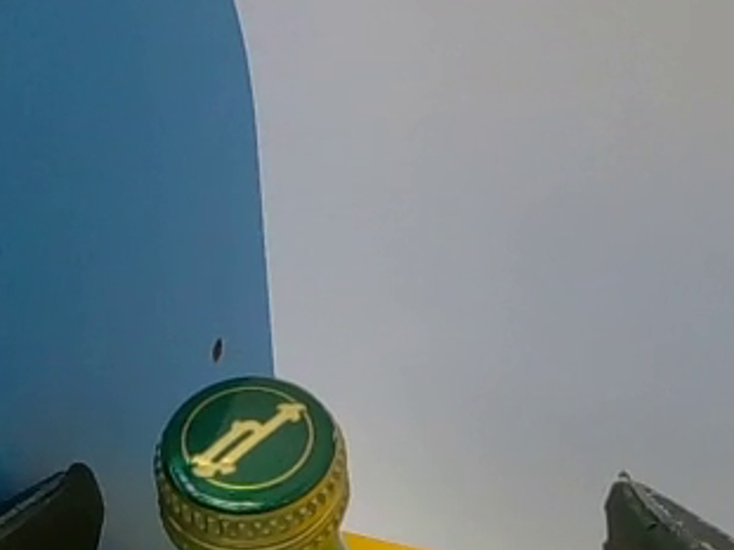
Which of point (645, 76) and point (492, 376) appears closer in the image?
point (645, 76)

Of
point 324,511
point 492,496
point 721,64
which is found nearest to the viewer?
point 324,511

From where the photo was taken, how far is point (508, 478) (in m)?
0.54

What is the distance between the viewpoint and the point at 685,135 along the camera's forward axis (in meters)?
0.38

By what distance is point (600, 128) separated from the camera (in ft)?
1.26

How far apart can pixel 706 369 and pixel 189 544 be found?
1.214 ft

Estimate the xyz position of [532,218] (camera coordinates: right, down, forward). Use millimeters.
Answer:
(75, -25, 421)

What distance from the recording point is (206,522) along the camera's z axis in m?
0.13

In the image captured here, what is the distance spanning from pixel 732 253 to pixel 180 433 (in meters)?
0.33

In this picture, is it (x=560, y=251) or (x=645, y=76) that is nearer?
(x=645, y=76)

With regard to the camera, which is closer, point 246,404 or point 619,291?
point 246,404

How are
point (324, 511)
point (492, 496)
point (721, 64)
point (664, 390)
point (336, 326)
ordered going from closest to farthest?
point (324, 511), point (721, 64), point (664, 390), point (336, 326), point (492, 496)

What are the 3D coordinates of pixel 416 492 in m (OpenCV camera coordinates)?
(0.031, 0.136, 0.570)

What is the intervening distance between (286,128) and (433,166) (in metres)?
0.07

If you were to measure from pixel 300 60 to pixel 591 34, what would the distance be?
0.12 meters

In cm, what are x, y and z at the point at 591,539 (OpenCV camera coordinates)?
(13.9, 16.3, 55.3)

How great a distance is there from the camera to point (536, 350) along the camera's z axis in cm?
47.0

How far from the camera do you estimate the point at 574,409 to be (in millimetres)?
489

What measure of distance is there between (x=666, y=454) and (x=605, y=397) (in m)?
0.05

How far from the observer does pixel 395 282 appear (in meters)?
0.47

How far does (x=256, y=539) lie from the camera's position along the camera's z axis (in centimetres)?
12.9

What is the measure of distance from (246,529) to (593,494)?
43.5 cm

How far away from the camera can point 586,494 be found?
52.7 centimetres
